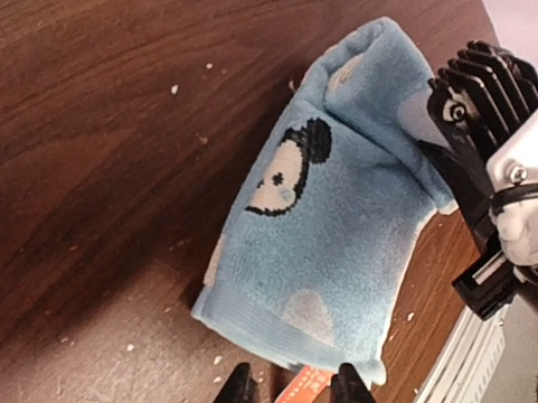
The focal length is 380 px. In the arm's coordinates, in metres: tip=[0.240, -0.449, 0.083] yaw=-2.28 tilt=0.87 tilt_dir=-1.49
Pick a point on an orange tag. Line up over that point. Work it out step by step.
Orange tag: at (310, 381)
Going straight down, the gripper lands at: (186, 327)
Error right in the image ~ 0.062 m
Error up in the image ~ -0.036 m
Image right, in the arm's axes = (cos(yaw), sin(yaw)) = (cos(-2.28), sin(-2.28)) = (-0.651, -0.759)
Image up, in the arm's axes = (-sin(yaw), cos(yaw)) = (0.759, -0.651)
Move = error right * image right + error up * image up = 0.062 * (-0.651, -0.759) + (-0.036) * (0.759, -0.651) = (-0.068, -0.024) m
Goal = tip + move = (0.240, -0.449) + (-0.068, -0.024) = (0.172, -0.473) m
Distance to move = sqrt((-0.068)**2 + (-0.024)**2) = 0.072 m
Lined up before moving (within 0.02 m)? 0.072 >= 0.02, so no
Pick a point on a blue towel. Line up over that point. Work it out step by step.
Blue towel: at (338, 198)
Going straight down, the gripper lands at: (186, 327)
Error right in the image ~ 0.070 m
Error up in the image ~ 0.059 m
Image right, in the arm's axes = (cos(yaw), sin(yaw)) = (cos(-2.28), sin(-2.28)) = (-0.651, -0.759)
Image up, in the arm's axes = (-sin(yaw), cos(yaw)) = (0.759, -0.651)
Move = error right * image right + error up * image up = 0.070 * (-0.651, -0.759) + 0.059 * (0.759, -0.651) = (-0.001, -0.092) m
Goal = tip + move = (0.240, -0.449) + (-0.001, -0.092) = (0.239, -0.541) m
Distance to move = sqrt((-0.001)**2 + (-0.092)**2) = 0.092 m
Lined up before moving (within 0.02 m)? 0.092 >= 0.02, so no
